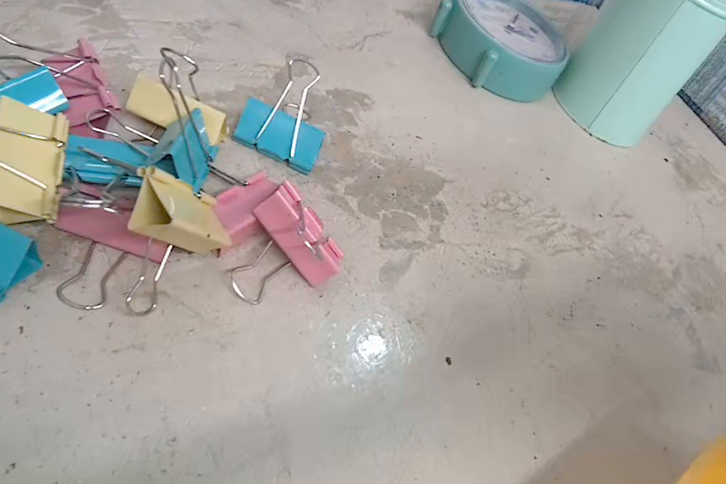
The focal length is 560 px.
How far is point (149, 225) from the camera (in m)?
0.244
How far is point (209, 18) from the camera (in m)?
0.405
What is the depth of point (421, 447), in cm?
27.2
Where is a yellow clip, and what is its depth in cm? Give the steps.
Pixel: (177, 217)
Edges: (137, 197), (223, 227)
Size in pixels = √((223 − 137)² + (227 − 197)²) = 91 px
Actual size ≈ 4.2 cm
Distance = focal length × actual size / size in pixels = 560 × 4.2 / 91 = 25.8 cm
